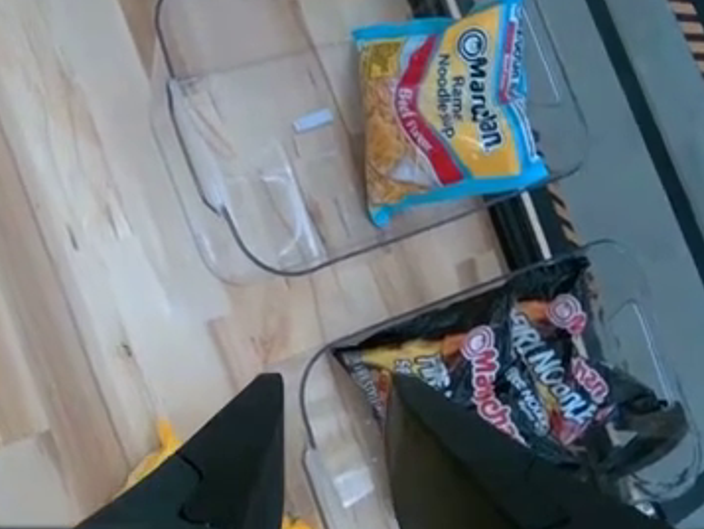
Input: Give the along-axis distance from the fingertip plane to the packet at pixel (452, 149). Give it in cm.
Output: About 33.4 centimeters.
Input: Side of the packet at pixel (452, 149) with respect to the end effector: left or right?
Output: Right.
